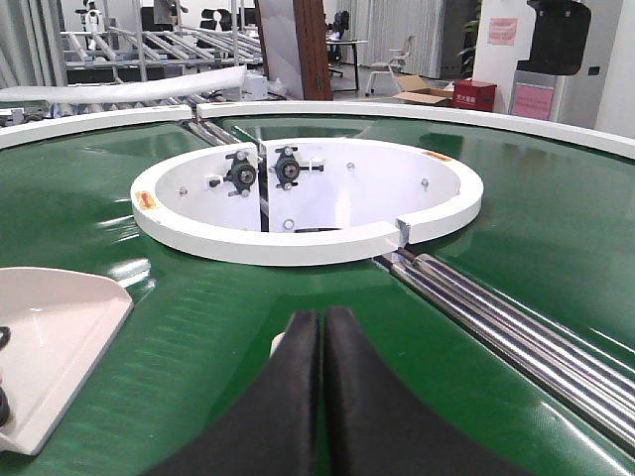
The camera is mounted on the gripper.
The surface at 34,337 has a depth from the camera of 522 millimetres.
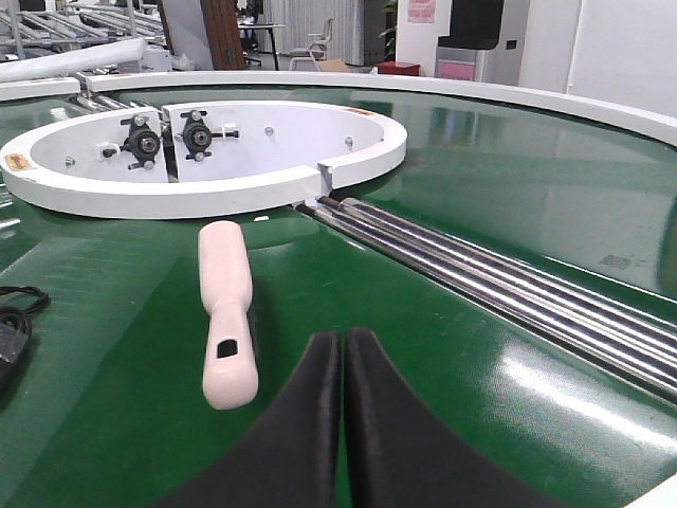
The surface at 256,160 has a depth from the camera of 1151 millimetres.
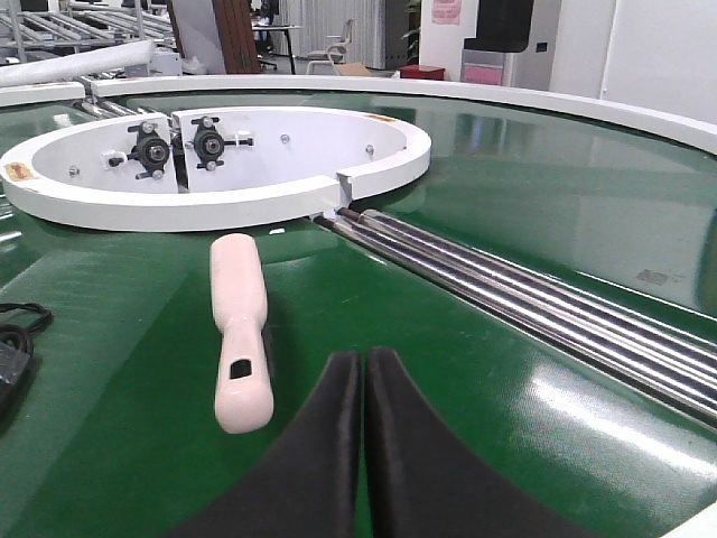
The surface at 487,104 has a depth from the camera of 1448 millimetres.
